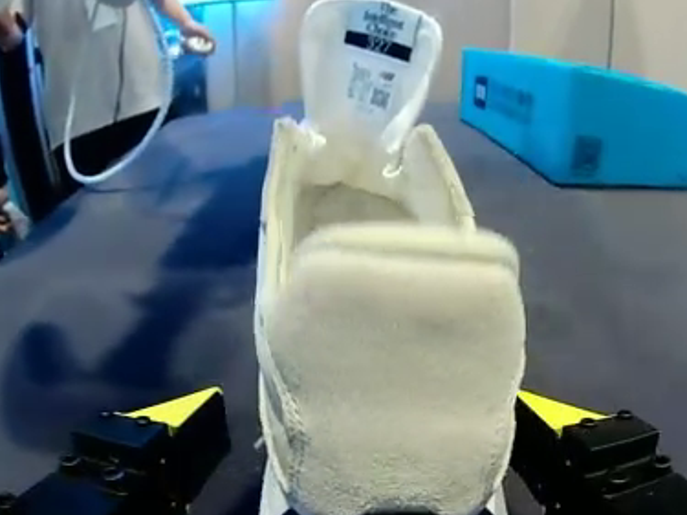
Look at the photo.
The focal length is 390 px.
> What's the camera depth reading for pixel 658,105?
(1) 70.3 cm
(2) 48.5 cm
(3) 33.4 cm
3
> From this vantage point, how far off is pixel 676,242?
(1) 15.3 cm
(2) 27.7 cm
2
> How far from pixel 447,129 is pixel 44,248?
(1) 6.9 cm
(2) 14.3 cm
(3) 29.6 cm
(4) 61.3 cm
4
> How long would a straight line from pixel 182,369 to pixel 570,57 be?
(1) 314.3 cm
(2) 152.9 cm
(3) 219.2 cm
3
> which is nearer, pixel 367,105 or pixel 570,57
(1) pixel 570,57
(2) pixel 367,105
2
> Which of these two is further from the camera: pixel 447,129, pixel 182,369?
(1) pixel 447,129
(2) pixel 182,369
1
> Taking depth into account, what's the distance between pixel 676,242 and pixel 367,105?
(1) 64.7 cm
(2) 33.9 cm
2
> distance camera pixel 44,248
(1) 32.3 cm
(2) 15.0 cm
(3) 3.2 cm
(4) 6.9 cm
1
